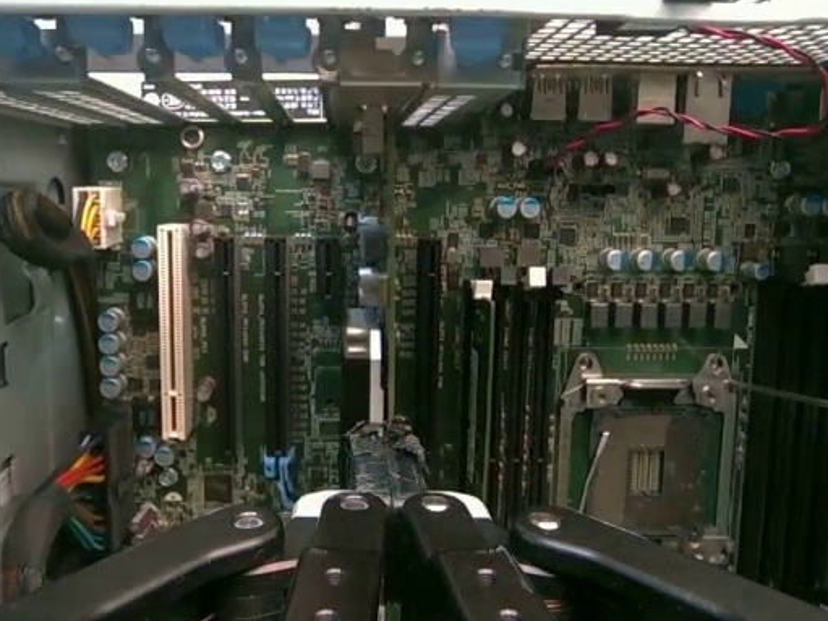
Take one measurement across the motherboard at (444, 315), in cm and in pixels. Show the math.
Real size ≈ 27.6 cm
Edges: (98, 300), (757, 330)
Apparent size = √((757 - 98)² + (330 - 300)²) = 660 px
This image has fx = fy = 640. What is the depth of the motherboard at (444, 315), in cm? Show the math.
Distance from the camera = focal length · real size / apparent size = 640 · 27.6 / 660 = 26.8 cm
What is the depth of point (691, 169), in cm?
26.0
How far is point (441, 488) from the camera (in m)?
0.268
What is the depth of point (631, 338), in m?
0.266
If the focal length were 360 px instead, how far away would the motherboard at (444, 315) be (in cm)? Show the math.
Distance from the camera = focal length · real size / apparent size = 360 · 27.6 / 660 = 15.1 cm
